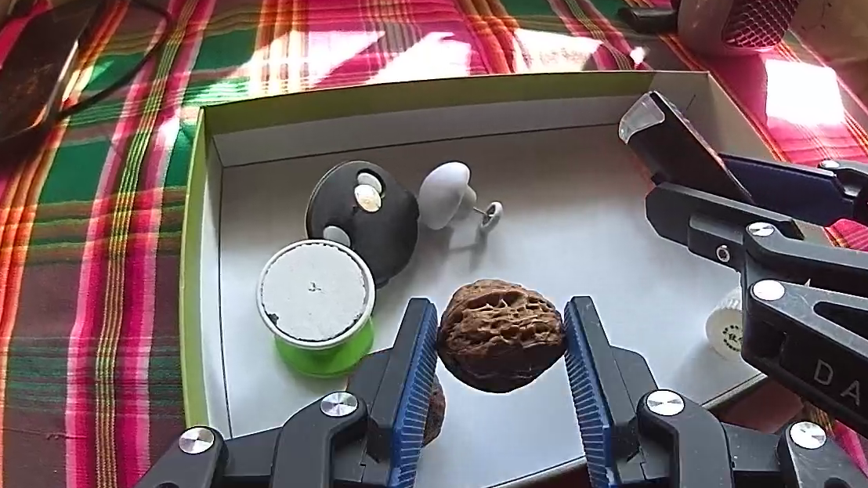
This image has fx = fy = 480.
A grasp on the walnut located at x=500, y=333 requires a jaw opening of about 2.8 centimeters.
